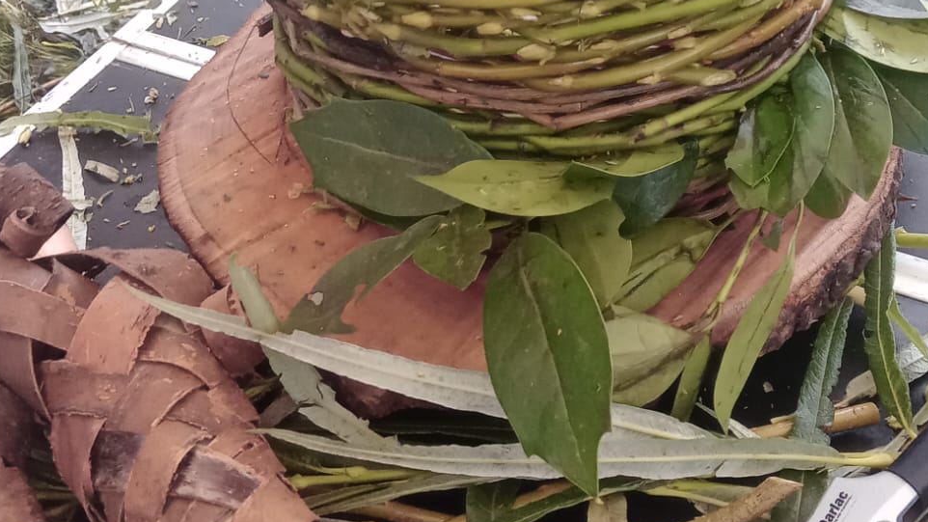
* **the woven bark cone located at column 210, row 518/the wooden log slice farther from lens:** The wooden log slice
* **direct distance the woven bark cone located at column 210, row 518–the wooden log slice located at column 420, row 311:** 10.3cm
